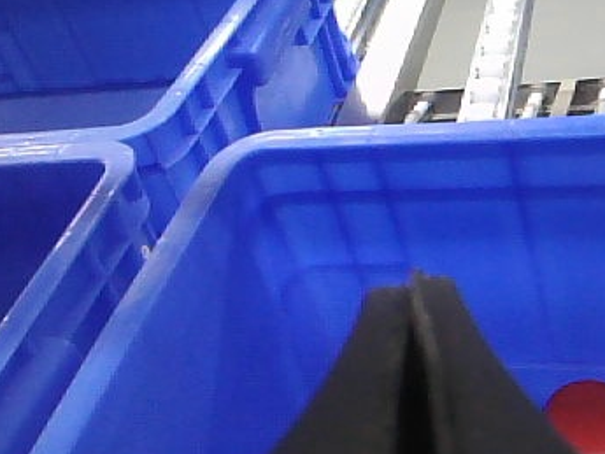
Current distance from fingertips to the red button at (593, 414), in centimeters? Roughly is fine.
~27 centimeters.
